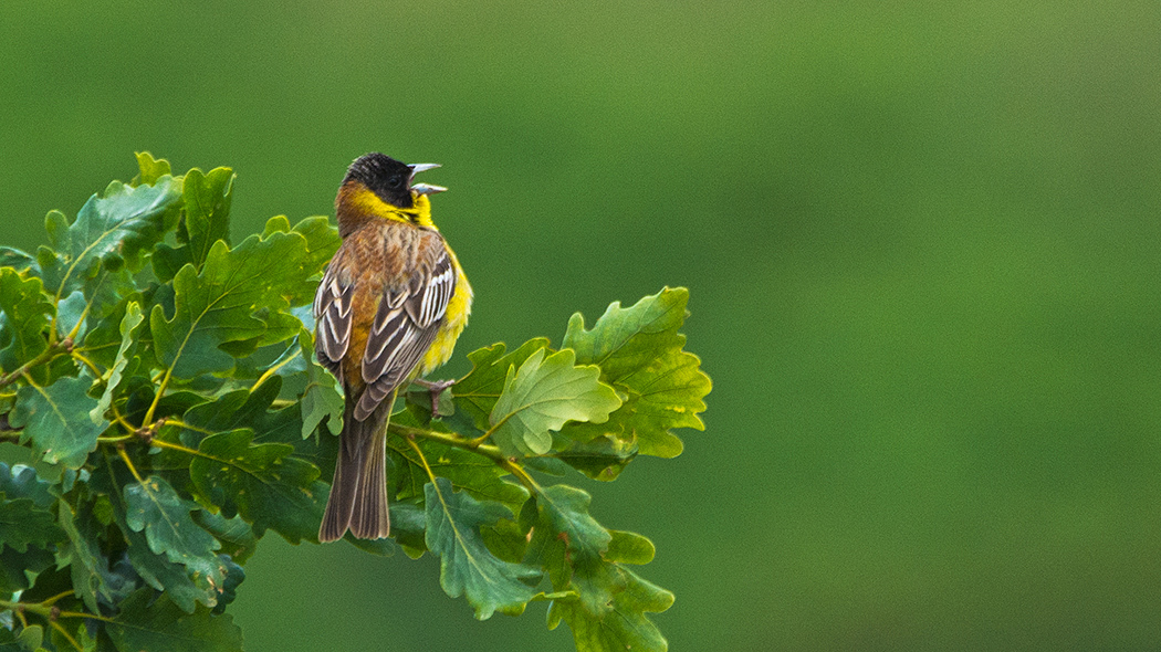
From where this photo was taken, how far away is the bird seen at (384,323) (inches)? 32.0 in
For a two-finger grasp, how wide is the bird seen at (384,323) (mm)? 60 mm
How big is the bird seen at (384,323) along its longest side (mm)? 153 mm
